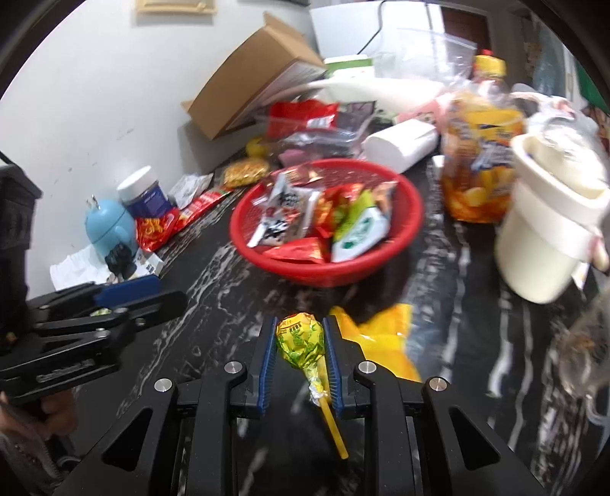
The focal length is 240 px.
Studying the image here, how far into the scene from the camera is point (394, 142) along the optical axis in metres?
0.292

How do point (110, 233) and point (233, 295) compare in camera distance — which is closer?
point (233, 295)

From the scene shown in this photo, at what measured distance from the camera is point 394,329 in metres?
0.148

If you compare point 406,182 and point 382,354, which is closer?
point 382,354

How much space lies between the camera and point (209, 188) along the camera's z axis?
40.8 cm

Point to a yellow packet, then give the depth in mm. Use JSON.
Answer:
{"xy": [385, 340], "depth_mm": 140}

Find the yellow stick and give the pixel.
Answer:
[331, 424]

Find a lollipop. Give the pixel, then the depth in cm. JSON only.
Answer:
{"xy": [300, 340], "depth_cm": 10.3}

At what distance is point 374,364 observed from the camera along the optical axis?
78 mm

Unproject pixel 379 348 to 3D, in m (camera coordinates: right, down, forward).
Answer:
(0.051, 0.056, 0.136)

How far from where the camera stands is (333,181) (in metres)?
0.273

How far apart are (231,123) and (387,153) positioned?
29.2 cm

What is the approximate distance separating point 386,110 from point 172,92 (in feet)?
1.609

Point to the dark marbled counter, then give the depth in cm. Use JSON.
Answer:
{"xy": [214, 305], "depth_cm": 22.9}

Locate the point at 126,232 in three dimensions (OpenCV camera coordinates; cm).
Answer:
(-27.3, -4.5, 29.3)

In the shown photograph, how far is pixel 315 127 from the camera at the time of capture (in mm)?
377

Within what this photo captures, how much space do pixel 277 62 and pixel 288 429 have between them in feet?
1.472

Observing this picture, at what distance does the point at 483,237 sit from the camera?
212 mm

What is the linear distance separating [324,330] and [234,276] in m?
0.168

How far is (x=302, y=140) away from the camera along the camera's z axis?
38.9 centimetres

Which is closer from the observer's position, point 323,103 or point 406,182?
point 406,182
